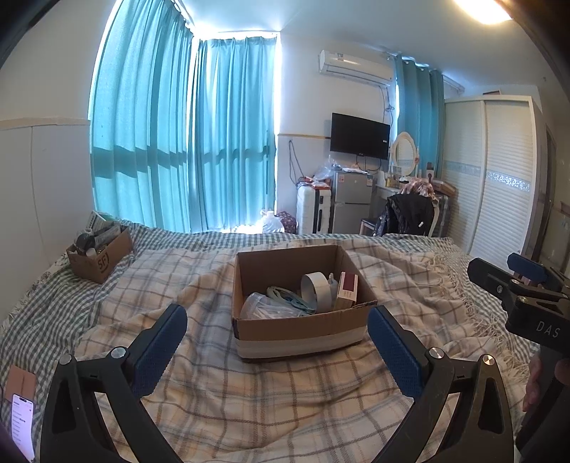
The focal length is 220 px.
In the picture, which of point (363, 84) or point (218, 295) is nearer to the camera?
point (218, 295)

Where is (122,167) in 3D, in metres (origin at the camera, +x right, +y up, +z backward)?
(-0.859, 0.423, -0.947)

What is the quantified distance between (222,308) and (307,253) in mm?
209

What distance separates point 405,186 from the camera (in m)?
1.428

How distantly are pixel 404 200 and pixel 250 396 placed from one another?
1.530 meters

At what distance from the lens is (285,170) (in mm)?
2282

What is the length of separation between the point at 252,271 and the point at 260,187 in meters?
2.101

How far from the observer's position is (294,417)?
23.1 centimetres

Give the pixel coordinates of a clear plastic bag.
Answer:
[264, 306]

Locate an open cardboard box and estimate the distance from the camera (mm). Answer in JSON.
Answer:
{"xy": [299, 335], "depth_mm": 292}

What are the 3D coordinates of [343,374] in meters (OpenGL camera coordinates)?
(0.103, -0.200, -0.281)

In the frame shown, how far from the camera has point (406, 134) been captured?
2.021 metres

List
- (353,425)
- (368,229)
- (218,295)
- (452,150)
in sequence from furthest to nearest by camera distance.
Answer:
(452,150)
(368,229)
(218,295)
(353,425)

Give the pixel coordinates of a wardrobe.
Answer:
(499, 178)

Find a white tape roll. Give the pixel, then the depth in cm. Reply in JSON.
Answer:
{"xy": [315, 290], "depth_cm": 38.1}

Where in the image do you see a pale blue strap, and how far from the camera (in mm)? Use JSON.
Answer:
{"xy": [292, 297], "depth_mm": 431}

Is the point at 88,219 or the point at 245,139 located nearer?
the point at 88,219

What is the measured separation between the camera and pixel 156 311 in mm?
368

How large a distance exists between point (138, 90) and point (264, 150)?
1.564m

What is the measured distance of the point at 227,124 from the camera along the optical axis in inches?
82.25

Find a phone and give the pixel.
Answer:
[21, 426]

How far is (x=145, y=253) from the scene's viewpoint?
59.2 centimetres

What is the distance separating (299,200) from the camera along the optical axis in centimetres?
218.1
